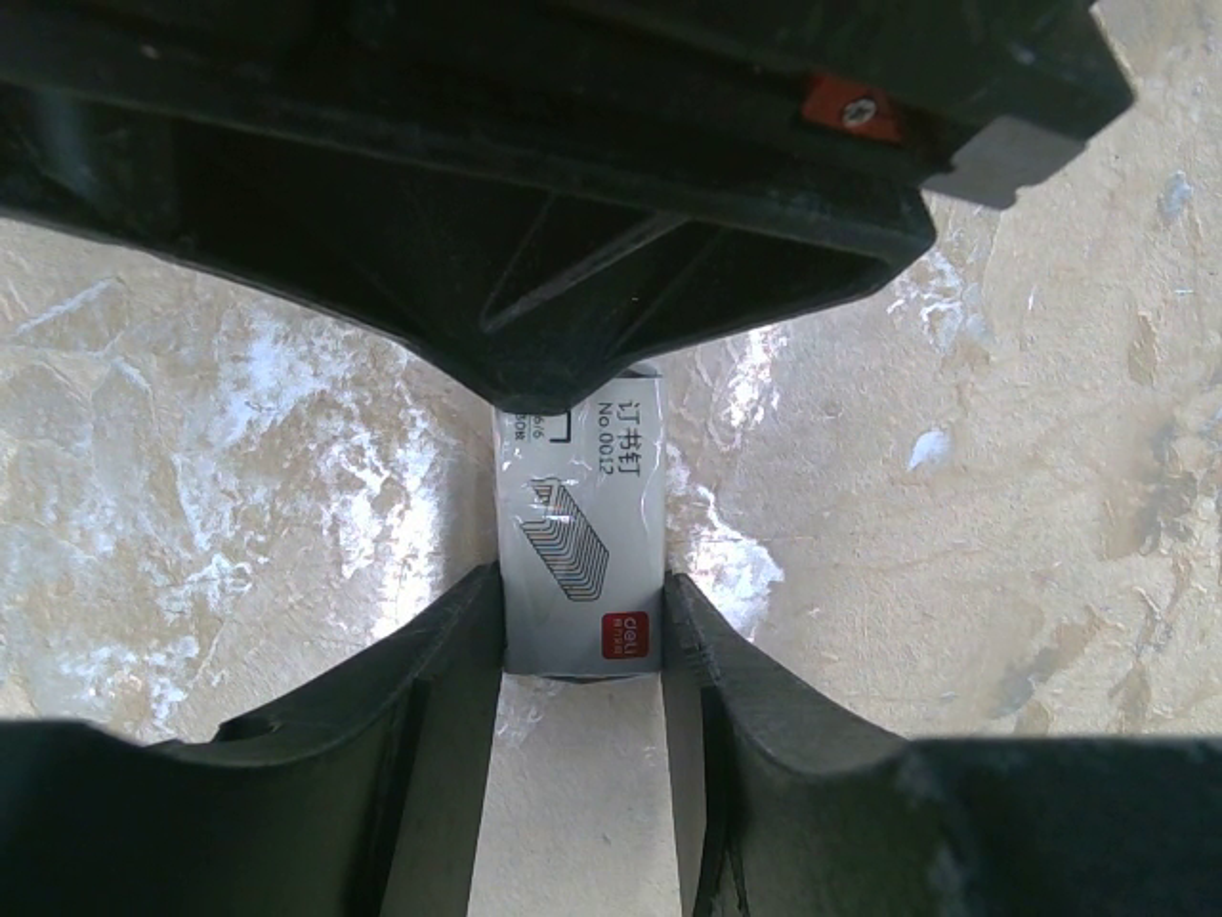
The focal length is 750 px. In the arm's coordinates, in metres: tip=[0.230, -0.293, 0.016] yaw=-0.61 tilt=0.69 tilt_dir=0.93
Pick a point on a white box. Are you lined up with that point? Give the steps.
White box: at (583, 554)
Going straight down, the gripper lands at: (582, 587)
Offset right in the image ≈ 0.000 m
Offset up in the image ≈ 0.010 m
Image right, in the arm's axes = (cos(yaw), sin(yaw)) = (cos(-0.61), sin(-0.61)) = (0.820, -0.573)
Image up, in the arm's axes = (-sin(yaw), cos(yaw)) = (0.573, 0.820)
Move = offset right × image right + offset up × image up = 0.000 × (0.820, -0.573) + 0.010 × (0.573, 0.820) = (0.006, 0.008) m
New position = tip + move = (0.230, -0.293) + (0.006, 0.008) = (0.236, -0.285) m
Length of the move = √(0.006² + 0.008²) = 0.010 m
Lined up (within 0.02 m)? 0.010 < 0.02, so yes
